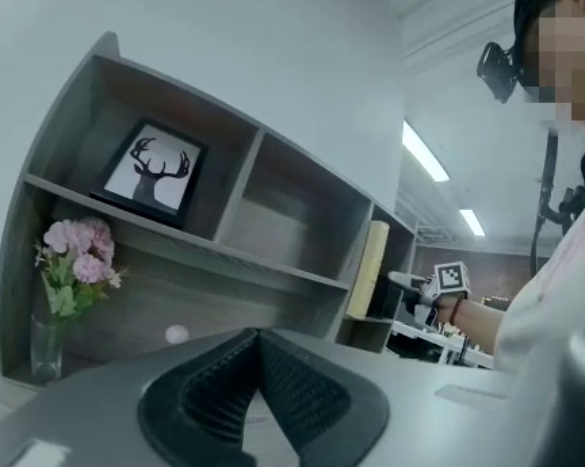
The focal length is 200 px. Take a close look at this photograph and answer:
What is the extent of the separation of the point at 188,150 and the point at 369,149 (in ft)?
1.98

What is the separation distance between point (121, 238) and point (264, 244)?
1.021 feet

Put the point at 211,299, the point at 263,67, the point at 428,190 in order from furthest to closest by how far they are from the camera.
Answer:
1. the point at 428,190
2. the point at 263,67
3. the point at 211,299

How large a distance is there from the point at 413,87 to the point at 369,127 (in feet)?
5.18

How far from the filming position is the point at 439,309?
421 mm

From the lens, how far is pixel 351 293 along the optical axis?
18.13 inches

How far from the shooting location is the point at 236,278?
444 millimetres

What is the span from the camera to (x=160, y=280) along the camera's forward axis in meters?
0.36

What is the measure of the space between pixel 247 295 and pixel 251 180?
27.3 cm

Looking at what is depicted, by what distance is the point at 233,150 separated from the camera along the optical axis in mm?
401

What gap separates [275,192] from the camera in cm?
48.9

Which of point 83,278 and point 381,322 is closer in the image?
point 83,278

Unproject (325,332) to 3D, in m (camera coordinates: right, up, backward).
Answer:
(0.083, -0.232, -0.461)

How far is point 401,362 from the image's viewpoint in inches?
2.91

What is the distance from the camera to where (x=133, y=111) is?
0.29 metres

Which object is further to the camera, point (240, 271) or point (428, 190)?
point (428, 190)

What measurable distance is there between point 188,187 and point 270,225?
8.51 inches

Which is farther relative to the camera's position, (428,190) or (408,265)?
(428,190)

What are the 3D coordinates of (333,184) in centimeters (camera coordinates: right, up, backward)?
(9.5, 11.0, -46.0)

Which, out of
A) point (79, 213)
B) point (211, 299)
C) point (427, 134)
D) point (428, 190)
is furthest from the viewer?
point (428, 190)

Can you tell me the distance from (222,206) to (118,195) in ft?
0.57

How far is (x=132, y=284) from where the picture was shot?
32.4cm

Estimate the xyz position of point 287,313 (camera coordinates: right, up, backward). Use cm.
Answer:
(-0.9, -21.6, -53.4)
